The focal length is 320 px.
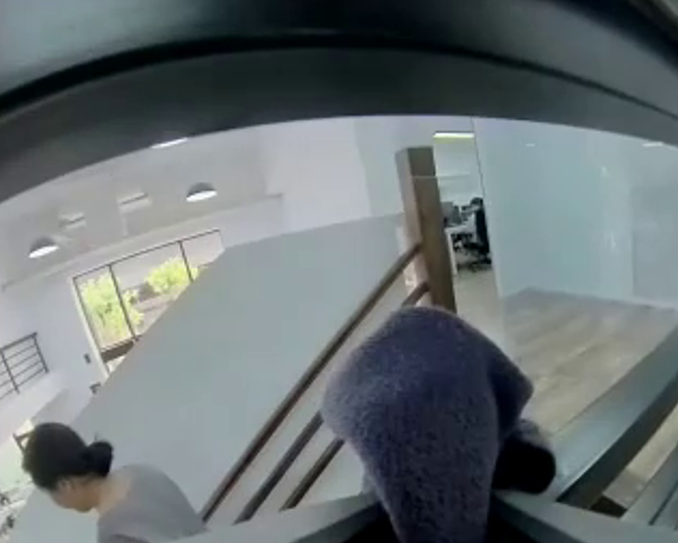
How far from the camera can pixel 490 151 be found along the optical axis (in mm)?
2947

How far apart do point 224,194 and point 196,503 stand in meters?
5.589

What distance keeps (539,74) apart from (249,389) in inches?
65.12

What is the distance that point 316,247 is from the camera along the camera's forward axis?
5.220ft

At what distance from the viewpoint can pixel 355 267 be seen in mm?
1640

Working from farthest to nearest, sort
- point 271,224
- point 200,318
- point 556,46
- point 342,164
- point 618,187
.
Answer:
point 271,224, point 342,164, point 618,187, point 200,318, point 556,46

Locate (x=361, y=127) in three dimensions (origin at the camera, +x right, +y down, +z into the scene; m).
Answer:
(0.140, -1.184, 2.683)

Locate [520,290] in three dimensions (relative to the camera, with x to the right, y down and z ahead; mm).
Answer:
(1826, 151, 2963)

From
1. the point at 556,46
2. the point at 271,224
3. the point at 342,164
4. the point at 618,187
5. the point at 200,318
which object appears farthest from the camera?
the point at 271,224

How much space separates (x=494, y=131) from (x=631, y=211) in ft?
5.041

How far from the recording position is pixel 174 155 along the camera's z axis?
5.822 meters

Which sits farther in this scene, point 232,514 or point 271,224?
point 271,224

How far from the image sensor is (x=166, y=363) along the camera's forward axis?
4.736 ft

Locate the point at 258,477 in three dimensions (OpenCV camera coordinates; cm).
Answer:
(-48.9, 105.4, 156.8)

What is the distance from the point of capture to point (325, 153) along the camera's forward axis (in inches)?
133.15

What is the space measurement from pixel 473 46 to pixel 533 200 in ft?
10.137

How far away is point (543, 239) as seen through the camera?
2.569m

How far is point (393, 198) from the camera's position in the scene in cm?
276.6

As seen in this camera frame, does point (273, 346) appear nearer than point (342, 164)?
Yes

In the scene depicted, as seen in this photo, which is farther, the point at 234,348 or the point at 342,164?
the point at 342,164

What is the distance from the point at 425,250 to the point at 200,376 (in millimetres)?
1225

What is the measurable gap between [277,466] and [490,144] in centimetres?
321.6

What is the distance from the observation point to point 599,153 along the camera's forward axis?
6.278ft
